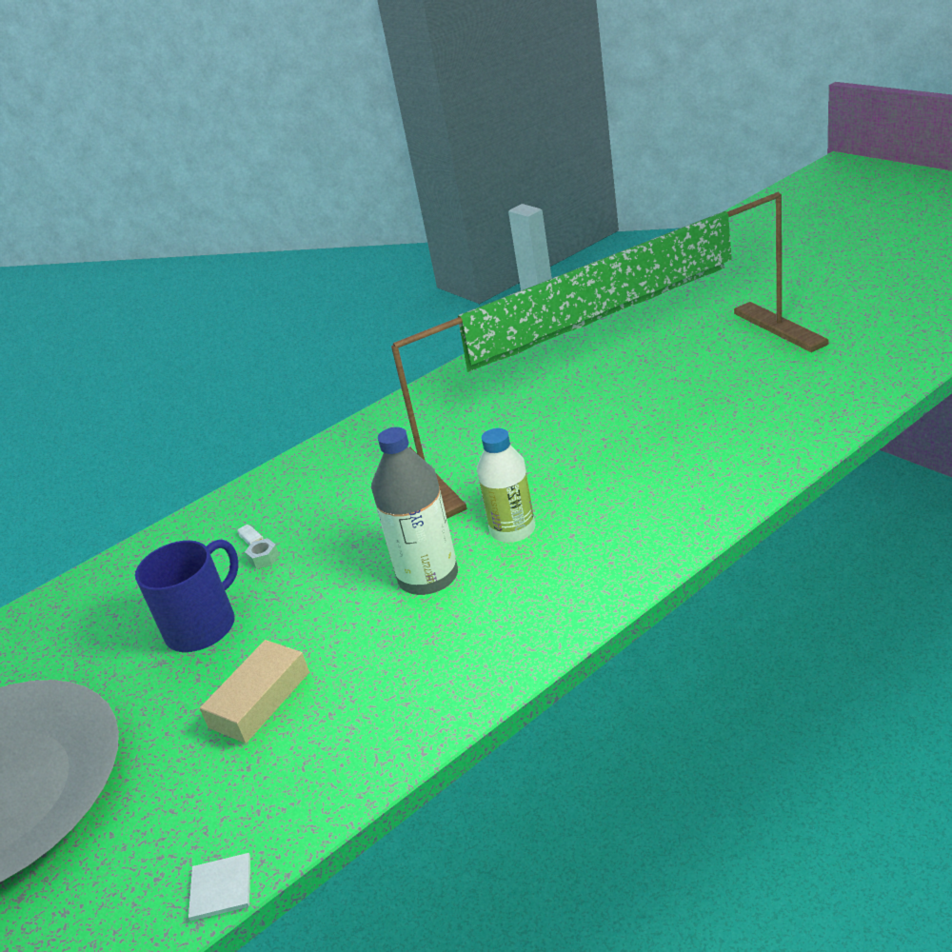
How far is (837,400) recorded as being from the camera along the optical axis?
4.338 ft

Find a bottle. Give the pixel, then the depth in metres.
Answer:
[412, 517], 1.093 metres

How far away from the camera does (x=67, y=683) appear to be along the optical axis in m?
1.101

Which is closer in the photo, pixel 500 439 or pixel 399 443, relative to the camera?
pixel 399 443

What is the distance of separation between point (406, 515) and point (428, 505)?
0.026 metres

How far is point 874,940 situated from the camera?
140.3 cm

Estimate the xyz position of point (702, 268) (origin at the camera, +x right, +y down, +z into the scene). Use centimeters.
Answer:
(29.1, -26.6, 136.0)

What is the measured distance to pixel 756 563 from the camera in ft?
6.686

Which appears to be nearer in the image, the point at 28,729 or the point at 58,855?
the point at 58,855

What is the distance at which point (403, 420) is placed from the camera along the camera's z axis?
146.1 cm

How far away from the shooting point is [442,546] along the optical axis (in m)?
1.131

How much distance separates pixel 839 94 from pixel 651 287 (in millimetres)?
869

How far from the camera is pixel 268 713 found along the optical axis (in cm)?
104.0

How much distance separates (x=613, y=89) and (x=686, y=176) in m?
0.350

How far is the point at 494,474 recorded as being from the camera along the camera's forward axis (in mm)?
1152

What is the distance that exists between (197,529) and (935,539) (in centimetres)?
139.8

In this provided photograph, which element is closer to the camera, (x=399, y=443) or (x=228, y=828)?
(x=228, y=828)

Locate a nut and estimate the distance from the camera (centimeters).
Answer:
(262,553), 123.6 centimeters

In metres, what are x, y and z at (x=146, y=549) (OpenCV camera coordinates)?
(-0.409, 0.091, 1.312)
